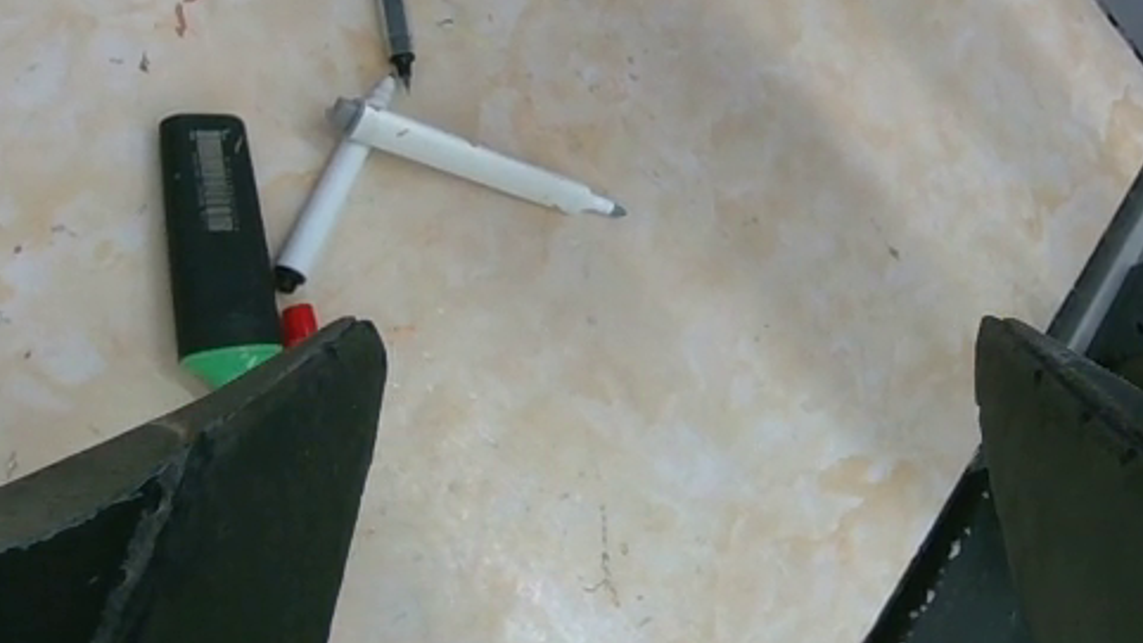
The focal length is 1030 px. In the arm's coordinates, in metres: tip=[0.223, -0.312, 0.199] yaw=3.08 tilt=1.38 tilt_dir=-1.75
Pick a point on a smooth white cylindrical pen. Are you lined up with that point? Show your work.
Smooth white cylindrical pen: at (390, 131)
Going straight down, the gripper lands at: (355, 540)
Offset right in the picture ≈ -0.013 m, ignoring height (the point only appears right of the landing spot because of the viewpoint)
Offset up in the picture ≈ 0.121 m
Picture right, in the arm's axes = (cos(yaw), sin(yaw)) = (cos(3.08), sin(3.08)) = (-0.998, 0.062)
Picture up, in the arm's axes = (-sin(yaw), cos(yaw)) = (-0.062, -0.998)
Move = offset right * picture right + offset up * picture up = -0.013 * (-0.998, 0.062) + 0.121 * (-0.062, -0.998) = (0.005, -0.122) m
Goal = tip + move = (0.223, -0.312) + (0.005, -0.122) = (0.228, -0.434) m
Length of the move = sqrt(0.005^2 + (-0.122)^2) = 0.122 m
Lined up (within 0.02 m)? 0.122 >= 0.02, so no
